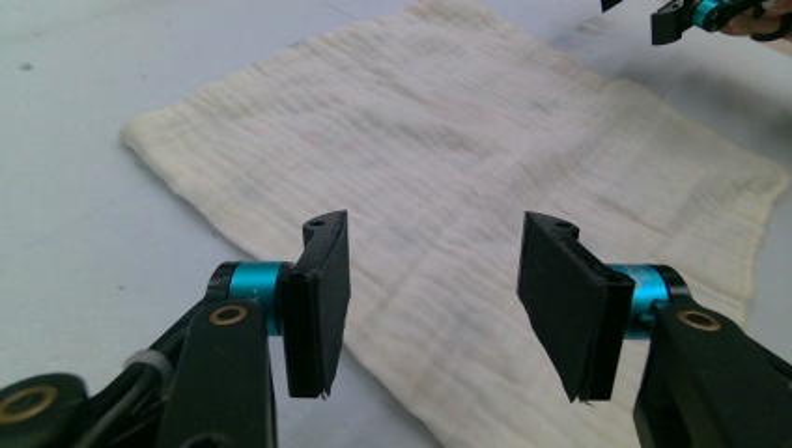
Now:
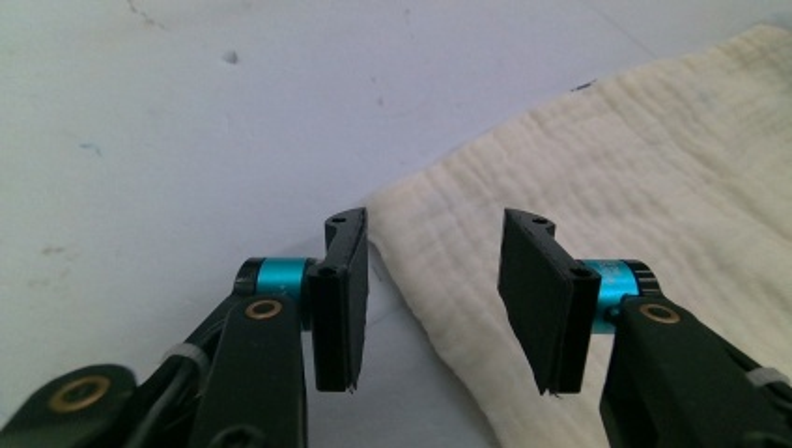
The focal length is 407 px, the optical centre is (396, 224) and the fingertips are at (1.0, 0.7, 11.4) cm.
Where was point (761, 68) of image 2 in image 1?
[433, 17]
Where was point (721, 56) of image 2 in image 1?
[406, 14]
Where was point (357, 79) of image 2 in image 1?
[127, 66]
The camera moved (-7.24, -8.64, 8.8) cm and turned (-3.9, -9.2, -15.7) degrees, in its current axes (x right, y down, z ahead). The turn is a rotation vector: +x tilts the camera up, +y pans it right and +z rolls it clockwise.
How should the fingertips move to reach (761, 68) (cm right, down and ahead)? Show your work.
Match in image 1: (433, 17)
Lens distortion: small
With the camera's turn undone = (433, 17) rotated by (3.9, 9.2, 15.7) degrees = (566, 1)
Parallax in x = 566 − 761 = -195 px
Pixels from centre = 566 − 396 = 170 px
Depth = (focal length × move right − pixels from centre × move ahead) ÷ parallax = (407 × (-7.24) − 170 × 8.8) ÷ (-195) = (-2946.68 − 1496) ÷ (-195) = -4442.68 ÷ (-195) = 22.8 cm
Right of the camera ≈ 20.6 cm
Down from the camera ≈ -8.8 cm
Offset = (right, down, depth) − fingertips = (20.6, -8.8, 22.8) − (1.0, 0.7, 11.4) = (19.6, -9.5, 11.4) cm
Would the fingertips close on that exact spot? no
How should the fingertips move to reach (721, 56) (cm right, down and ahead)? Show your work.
Match in image 1: (406, 14)
Lens distortion: small
With the camera's turn undone = (406, 14) rotated by (3.9, 9.2, 15.7) degrees = (538, -8)
Parallax in x = 538 − 721 = -183 px
Pixels from centre = 538 − 396 = 142 px
Depth = (focal length × move right − pixels from centre × move ahead) ÷ parallax = (407 × (-7.24) − 142 × 8.8) ÷ (-183) = (-2946.68 − 1249.6) ÷ (-183) = -4196.28 ÷ (-183) = 22.9 cm
Right of the camera ≈ 18.5 cm
Down from the camera ≈ -9.6 cm
Offset = (right, down, depth) − fingertips = (18.5, -9.6, 22.9) − (1.0, 0.7, 11.4) = (17.5, -10.3, 11.5) cm
Would the fingertips close on that exact spot? no
